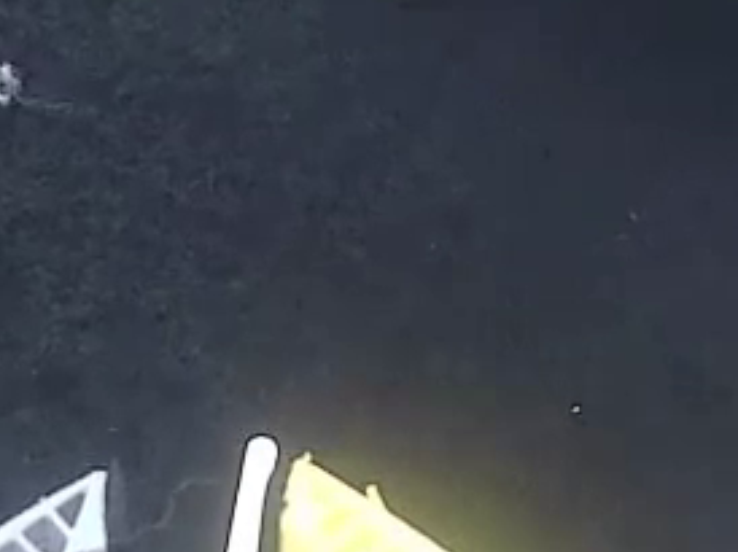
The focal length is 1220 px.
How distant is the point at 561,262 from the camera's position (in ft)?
0.886

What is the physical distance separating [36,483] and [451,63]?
0.144 metres

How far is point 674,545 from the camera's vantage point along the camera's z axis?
0.245m

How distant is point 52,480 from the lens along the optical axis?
0.640 feet

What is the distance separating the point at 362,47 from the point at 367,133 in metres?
0.024

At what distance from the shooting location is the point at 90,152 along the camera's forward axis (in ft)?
0.757

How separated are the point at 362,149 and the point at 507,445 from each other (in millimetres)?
70

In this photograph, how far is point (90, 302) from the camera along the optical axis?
215mm

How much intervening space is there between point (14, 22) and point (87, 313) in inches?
2.54

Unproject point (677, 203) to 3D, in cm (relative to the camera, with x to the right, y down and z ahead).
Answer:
(7.1, -1.7, 29.5)

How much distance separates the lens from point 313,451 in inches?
8.65

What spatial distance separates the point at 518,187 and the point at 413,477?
0.261 feet

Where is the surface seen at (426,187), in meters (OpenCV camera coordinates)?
(0.012, -0.019, 0.265)

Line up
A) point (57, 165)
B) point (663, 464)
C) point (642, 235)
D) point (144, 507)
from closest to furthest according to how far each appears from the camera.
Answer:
point (144, 507)
point (57, 165)
point (663, 464)
point (642, 235)

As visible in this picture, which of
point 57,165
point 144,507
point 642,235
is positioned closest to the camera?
point 144,507

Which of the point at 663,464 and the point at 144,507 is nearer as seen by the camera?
the point at 144,507

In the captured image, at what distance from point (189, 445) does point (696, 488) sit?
0.107m

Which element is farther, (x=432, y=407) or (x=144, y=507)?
(x=432, y=407)

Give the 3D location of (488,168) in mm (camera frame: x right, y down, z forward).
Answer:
(26, -24, 275)

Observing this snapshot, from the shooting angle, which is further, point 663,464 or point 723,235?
point 723,235

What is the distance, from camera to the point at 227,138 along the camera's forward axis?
0.810 ft

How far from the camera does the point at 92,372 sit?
208 mm

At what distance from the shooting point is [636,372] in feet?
0.863
